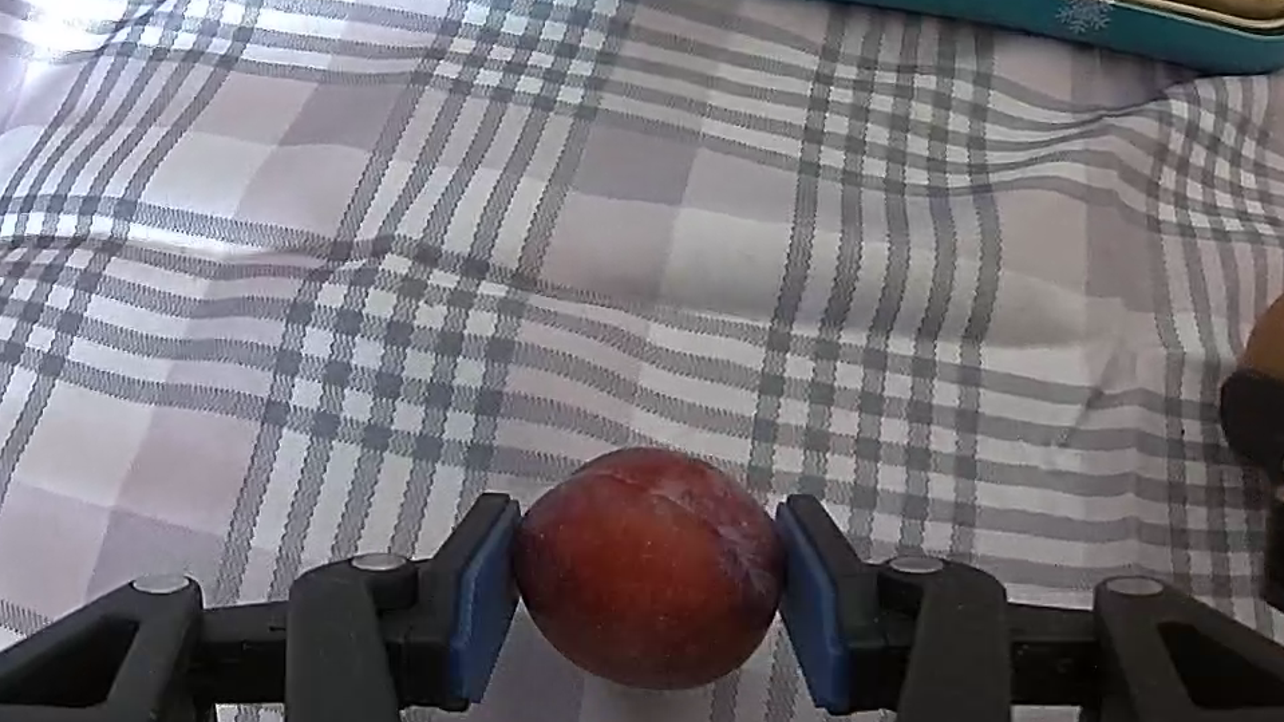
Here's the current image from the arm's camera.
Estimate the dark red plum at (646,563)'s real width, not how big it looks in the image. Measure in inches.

Around 1.4 in

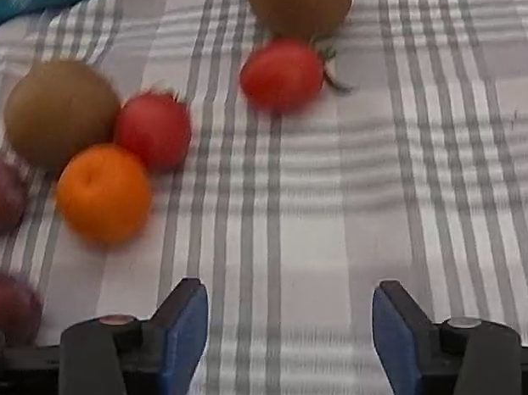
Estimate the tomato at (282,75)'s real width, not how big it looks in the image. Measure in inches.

Around 1.5 in

